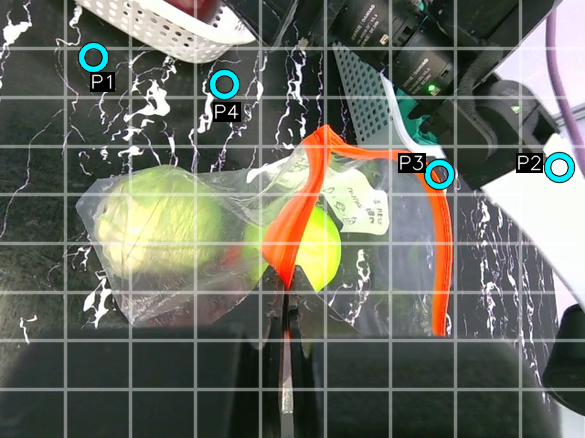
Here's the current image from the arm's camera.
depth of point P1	0.342 metres.
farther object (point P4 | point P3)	Point P3.
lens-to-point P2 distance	0.253 metres.
